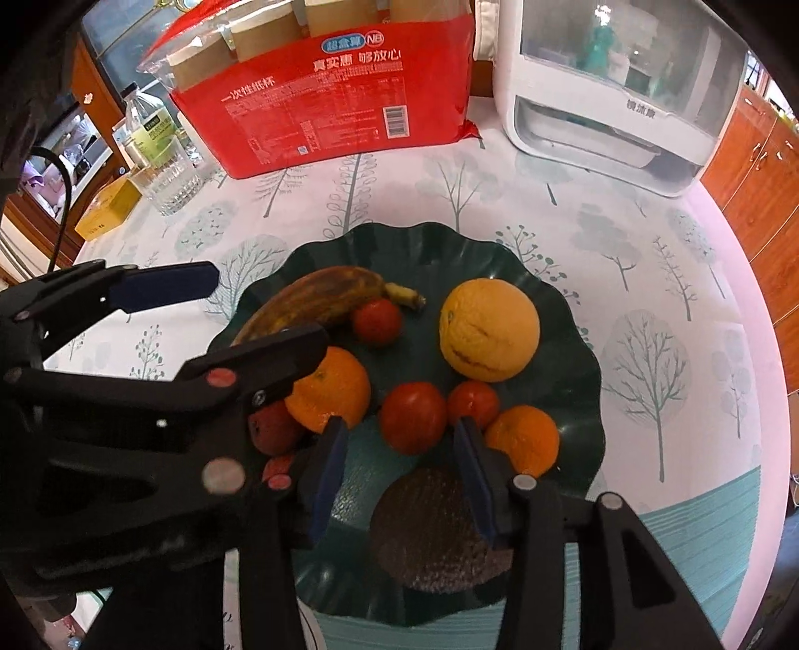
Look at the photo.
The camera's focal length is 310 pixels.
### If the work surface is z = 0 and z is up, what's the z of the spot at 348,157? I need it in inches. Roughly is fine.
approximately 0 inches

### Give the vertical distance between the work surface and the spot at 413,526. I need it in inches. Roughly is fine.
approximately 2 inches

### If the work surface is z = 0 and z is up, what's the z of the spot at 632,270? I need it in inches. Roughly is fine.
approximately 0 inches

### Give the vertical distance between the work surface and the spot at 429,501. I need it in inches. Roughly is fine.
approximately 2 inches

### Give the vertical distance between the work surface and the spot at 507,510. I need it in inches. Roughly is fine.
approximately 4 inches

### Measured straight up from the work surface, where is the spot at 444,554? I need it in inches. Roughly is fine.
approximately 2 inches

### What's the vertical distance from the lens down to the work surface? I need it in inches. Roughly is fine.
approximately 7 inches

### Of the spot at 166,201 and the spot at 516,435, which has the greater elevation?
the spot at 516,435

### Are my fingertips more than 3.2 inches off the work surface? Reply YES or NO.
NO

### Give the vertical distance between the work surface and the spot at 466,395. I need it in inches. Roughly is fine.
approximately 1 inch

